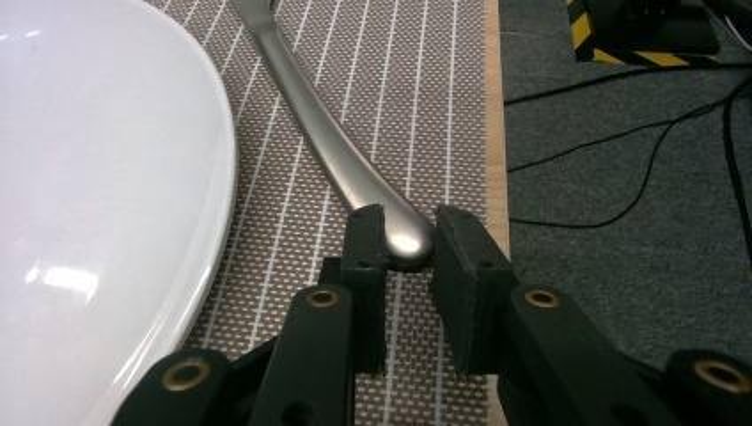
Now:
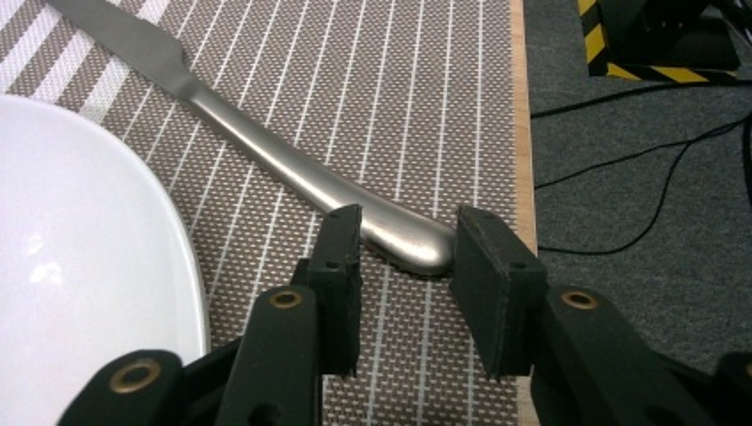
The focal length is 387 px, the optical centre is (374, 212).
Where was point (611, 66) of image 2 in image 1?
[597, 52]
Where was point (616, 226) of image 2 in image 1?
[603, 201]
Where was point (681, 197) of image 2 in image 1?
[666, 173]
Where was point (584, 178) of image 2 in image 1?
[572, 156]
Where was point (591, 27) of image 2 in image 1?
[577, 15]
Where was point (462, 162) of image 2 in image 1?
[438, 39]
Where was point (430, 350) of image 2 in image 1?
[411, 165]
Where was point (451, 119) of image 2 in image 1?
[429, 9]
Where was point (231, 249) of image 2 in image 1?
[247, 100]
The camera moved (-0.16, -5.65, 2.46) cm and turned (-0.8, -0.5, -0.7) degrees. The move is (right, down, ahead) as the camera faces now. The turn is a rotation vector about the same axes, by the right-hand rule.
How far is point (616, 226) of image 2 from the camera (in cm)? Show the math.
Match in image 1: (603, 201)
Lens distortion: small
Without the rotation = (603, 201) rotated by (0.8, 0.5, 0.7) degrees = (608, 198)
Parallax in y = 198 - 226 = -28 px
Pixels from centre = 198 - 212 = -14 px
Depth = (focal length × move down - pixels from centre × move ahead) / parallax = (387 × (-5.65) - (-14) × 2.46) / (-28) = (-2186.55 - (-34.44)) / (-28) = -2152.11 / (-28) = 76.9 cm
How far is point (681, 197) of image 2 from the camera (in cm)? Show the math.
Match in image 1: (666, 173)
Lens distortion: small
Without the rotation = (666, 173) rotated by (0.8, 0.5, 0.7) degrees = (672, 171)
Parallax in y = 171 - 197 = -26 px
Pixels from centre = 171 - 212 = -41 px
Depth = (focal length × move down - pixels from centre × move ahead) / parallax = (387 × (-5.65) - (-41) × 2.46) / (-26) = (-2186.55 - (-100.86)) / (-26) = -2085.69 / (-26) = 80.2 cm
